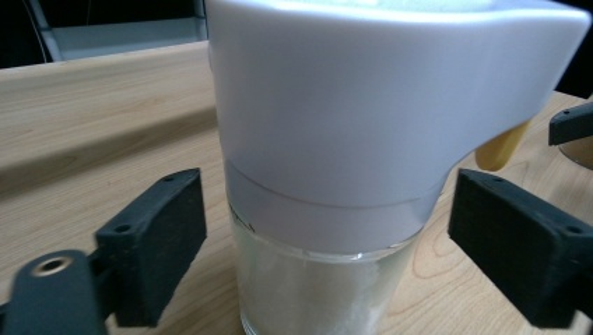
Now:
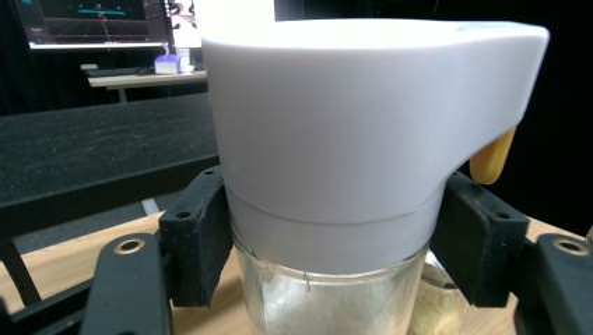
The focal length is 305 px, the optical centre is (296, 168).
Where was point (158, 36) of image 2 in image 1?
out of view
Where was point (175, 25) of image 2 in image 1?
out of view
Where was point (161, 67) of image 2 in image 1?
out of view
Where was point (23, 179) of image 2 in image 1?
out of view
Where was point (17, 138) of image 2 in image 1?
out of view
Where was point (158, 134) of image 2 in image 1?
out of view
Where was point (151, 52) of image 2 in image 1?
out of view
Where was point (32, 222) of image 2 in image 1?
out of view
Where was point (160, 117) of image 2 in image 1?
out of view
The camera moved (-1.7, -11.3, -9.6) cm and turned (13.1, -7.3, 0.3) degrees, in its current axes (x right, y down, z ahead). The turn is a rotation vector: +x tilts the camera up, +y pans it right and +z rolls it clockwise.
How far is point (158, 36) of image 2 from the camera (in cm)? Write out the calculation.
In image 1: out of view, so can't triangulate
Estimated depth ≈ 162.6 cm
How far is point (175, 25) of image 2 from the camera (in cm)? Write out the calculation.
In image 1: out of view, so can't triangulate
Estimated depth ≈ 165.9 cm
